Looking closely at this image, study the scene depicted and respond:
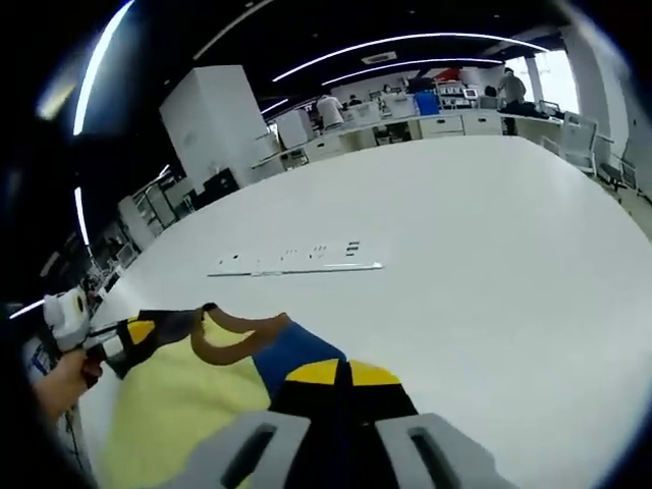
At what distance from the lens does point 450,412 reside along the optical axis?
0.084 meters

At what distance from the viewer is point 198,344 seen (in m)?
0.176

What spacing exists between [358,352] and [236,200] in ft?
2.593

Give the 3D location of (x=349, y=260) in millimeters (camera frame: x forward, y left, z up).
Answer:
(221, -12, 1)

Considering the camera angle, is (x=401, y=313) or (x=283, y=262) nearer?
(x=401, y=313)

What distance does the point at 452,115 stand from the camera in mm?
1342

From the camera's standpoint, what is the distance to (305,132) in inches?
74.78

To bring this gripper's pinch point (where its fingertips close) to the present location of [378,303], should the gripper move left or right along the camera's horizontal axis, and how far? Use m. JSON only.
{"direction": "right", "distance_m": 0.021}

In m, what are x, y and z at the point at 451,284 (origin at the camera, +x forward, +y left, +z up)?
(0.153, -0.090, -0.019)

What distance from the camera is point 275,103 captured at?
4.663 m

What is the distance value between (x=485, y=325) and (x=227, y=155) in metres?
2.802

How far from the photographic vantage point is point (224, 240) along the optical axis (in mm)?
416

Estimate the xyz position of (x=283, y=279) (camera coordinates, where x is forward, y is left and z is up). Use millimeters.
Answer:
(233, 61, -21)

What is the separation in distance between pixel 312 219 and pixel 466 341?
27.9 cm

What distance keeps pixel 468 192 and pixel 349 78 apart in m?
6.554

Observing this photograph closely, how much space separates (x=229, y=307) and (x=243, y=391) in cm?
12.3

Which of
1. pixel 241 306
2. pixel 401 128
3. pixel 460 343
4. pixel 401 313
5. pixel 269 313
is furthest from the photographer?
pixel 401 128

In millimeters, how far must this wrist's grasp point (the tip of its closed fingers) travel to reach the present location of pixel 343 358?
13

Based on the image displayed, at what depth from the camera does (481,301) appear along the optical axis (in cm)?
13.1

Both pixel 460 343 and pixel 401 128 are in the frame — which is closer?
pixel 460 343

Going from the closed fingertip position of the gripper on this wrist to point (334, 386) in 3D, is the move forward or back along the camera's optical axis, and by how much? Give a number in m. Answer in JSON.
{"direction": "back", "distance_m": 0.046}

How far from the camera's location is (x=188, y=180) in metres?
2.459

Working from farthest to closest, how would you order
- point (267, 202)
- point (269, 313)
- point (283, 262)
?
point (267, 202) > point (283, 262) > point (269, 313)

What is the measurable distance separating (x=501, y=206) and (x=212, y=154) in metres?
2.945

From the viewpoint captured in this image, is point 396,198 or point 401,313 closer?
point 401,313

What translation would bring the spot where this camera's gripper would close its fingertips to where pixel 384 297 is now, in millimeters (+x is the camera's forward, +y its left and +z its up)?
(40, -26, 26)

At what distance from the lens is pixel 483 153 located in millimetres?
362
